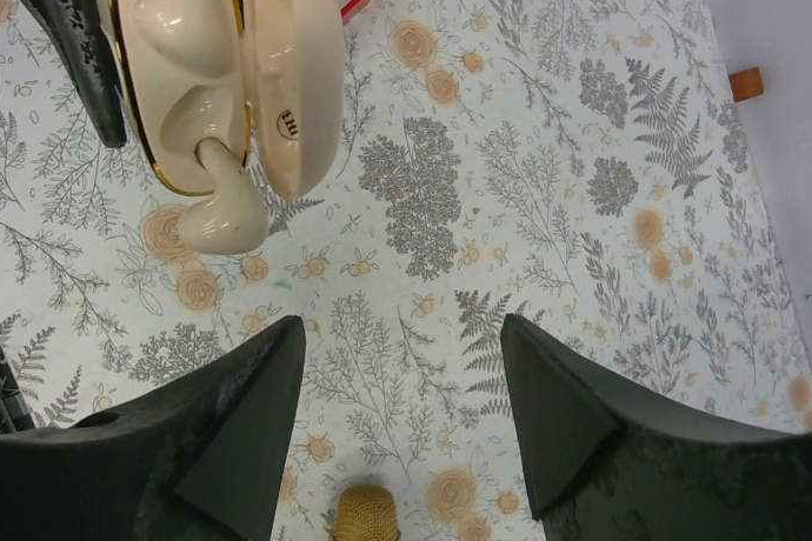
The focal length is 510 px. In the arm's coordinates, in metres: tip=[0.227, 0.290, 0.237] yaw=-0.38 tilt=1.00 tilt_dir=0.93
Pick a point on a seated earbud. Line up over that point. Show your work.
Seated earbud: pixel (225, 222)
Spot straight below the gripper: (284, 312)
Gap right in the picture ≈ -0.050 m
Gap up in the picture ≈ 0.024 m
Picture right, in the arm's axes = (cos(yaw), sin(yaw)) = (cos(-0.38), sin(-0.38)) = (0.929, -0.371)
Picture up, in the arm's axes = (-sin(yaw), cos(yaw)) = (0.371, 0.929)
Move = gap right × picture right + gap up × picture up = -0.050 × (0.929, -0.371) + 0.024 × (0.371, 0.929) = (-0.038, 0.041) m
Goal = tip + move = (0.227, 0.290) + (-0.038, 0.041) = (0.189, 0.331) m
Length of the move = √((-0.038)² + 0.041²) = 0.056 m
Lined up to begin with (within 0.02 m)? 0.056 ≥ 0.02, so no
